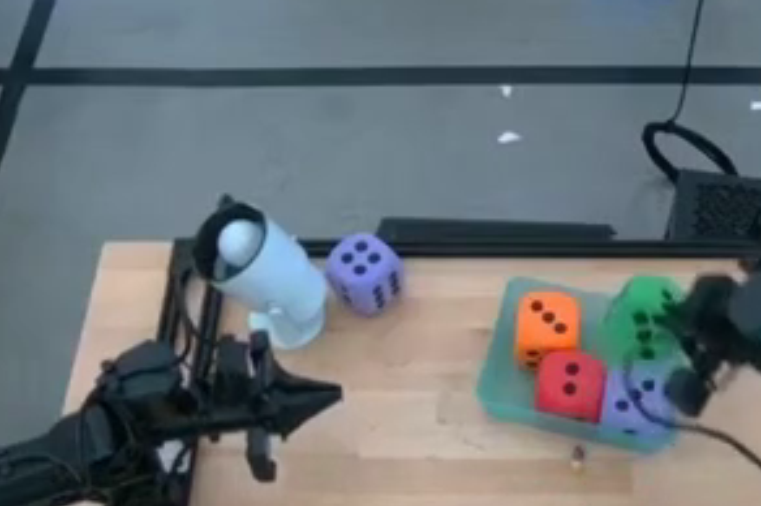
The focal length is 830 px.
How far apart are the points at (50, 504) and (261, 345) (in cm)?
28.1
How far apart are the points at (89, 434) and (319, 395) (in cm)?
23.3
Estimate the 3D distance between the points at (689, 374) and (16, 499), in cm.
70.5
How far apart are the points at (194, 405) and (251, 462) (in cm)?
9.9
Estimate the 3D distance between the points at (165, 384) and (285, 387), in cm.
14.0
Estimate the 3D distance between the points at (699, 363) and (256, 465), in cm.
45.4
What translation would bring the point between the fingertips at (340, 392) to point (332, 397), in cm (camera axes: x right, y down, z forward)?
-0.6, 0.5, -1.3
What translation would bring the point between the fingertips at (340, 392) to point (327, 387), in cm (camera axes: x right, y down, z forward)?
-1.3, -0.6, -0.5
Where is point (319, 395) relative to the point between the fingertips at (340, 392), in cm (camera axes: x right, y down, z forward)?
-2.0, 0.2, -1.5
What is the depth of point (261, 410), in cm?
87.6
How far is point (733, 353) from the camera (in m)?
0.788
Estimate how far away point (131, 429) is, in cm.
83.5
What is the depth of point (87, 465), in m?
0.842
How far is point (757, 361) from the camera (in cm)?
77.2
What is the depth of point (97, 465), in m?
0.851
